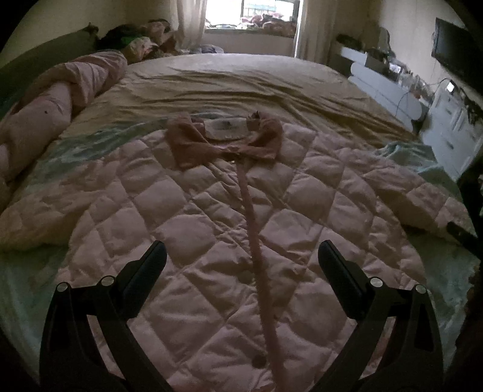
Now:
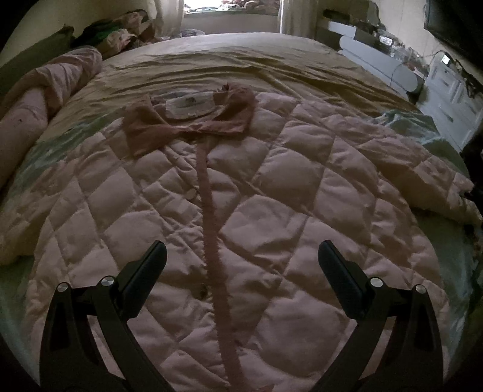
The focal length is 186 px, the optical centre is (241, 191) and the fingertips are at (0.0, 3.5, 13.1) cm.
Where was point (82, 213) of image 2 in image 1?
[130, 211]
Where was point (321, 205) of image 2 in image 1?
[332, 219]
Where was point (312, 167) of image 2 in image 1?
[327, 190]
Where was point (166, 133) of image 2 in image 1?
[209, 151]
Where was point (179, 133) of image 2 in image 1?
[221, 153]
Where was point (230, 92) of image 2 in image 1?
[262, 122]
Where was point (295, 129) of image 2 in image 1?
[315, 159]
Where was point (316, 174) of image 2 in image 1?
[330, 195]
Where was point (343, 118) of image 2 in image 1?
[352, 151]
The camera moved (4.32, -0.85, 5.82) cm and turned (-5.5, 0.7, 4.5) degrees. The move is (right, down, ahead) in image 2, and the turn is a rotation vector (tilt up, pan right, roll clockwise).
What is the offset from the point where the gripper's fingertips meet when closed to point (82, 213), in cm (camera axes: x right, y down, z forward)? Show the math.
Match in image 1: (130, 211)
Lens distortion: too large to triangulate
Estimated depth ~ 16.6 cm
Right of the camera ~ -19.7 cm
Down from the camera ~ 2.7 cm
Offset = (right, down, depth) - fingertips = (-19.7, 2.7, 16.6) - (0.0, 3.5, 13.1) = (-19.7, -0.8, 3.5) cm
Is that point where the fingertips would close? no
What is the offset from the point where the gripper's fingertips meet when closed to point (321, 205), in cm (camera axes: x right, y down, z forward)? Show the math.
Match in image 1: (332, 219)
Lens distortion: small
Corrected for the turn = (332, 219) rotated by (5.5, -0.7, -4.5) degrees = (330, 194)
Parallax in y = 194 - 205 = -11 px
Pixels from centre = 194 - 191 = 3 px
Depth = (focal length * move down - pixels from centre * move ahead) / parallax = (186 * (-0.85) - 3 * 5.82) / (-11) = (-158.1 - 17.46) / (-11) = -175.56 / (-11) = 16.0 cm
Right of the camera ~ 7.4 cm
Down from the camera ~ 1.3 cm
Offset = (right, down, depth) - fingertips = (7.4, 1.3, 16.0) - (0.0, 3.5, 13.1) = (7.4, -2.2, 2.9) cm
Is that point where the fingertips would close? no
